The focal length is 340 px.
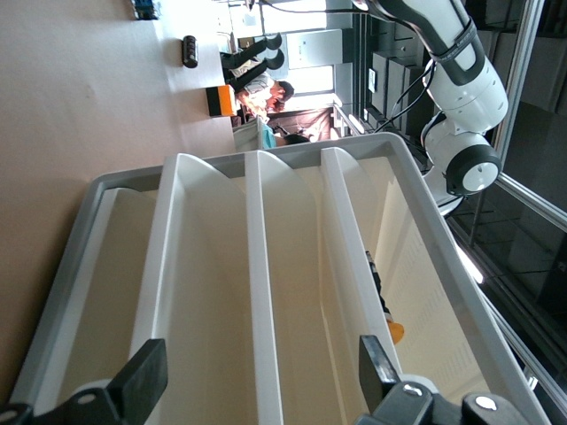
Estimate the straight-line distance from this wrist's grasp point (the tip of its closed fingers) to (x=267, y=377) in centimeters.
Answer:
2.3

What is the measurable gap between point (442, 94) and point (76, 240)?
57.5 cm

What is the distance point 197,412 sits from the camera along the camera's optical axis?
0.239 metres

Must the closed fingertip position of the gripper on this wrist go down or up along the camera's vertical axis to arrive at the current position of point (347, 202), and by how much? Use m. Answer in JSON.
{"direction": "up", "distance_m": 0.073}

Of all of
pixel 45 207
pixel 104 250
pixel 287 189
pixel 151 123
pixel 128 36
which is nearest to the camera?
pixel 45 207

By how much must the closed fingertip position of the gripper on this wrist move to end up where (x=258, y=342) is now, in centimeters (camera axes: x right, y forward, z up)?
(-0.5, 2.3, -0.6)

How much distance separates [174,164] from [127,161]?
148 millimetres

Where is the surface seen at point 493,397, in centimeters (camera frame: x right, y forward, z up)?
(5.9, 9.7, -5.2)

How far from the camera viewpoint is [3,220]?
0.212m

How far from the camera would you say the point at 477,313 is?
0.684 feet

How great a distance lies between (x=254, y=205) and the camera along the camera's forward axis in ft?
0.812

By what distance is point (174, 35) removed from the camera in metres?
0.661

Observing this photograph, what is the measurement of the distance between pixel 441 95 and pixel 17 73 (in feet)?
1.891

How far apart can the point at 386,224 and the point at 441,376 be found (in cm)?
14.7

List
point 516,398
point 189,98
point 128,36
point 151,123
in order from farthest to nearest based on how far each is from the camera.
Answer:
point 189,98 → point 151,123 → point 128,36 → point 516,398

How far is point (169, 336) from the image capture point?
22.0 centimetres

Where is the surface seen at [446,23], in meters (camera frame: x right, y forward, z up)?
(0.228, 0.484, 0.275)

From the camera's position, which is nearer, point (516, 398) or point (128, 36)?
point (516, 398)

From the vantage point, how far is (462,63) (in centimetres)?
52.5

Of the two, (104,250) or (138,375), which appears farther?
(104,250)

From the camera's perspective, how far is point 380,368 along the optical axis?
4.74 inches

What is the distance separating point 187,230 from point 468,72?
50.6 centimetres

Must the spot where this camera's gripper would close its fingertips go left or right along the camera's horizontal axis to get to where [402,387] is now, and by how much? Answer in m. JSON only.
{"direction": "right", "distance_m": 0.047}

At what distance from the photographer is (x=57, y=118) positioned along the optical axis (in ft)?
0.901

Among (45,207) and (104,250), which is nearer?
(45,207)

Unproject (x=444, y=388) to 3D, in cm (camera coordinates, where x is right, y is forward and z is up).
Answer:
(11.6, 24.9, -12.6)

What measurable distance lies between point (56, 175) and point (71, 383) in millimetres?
153
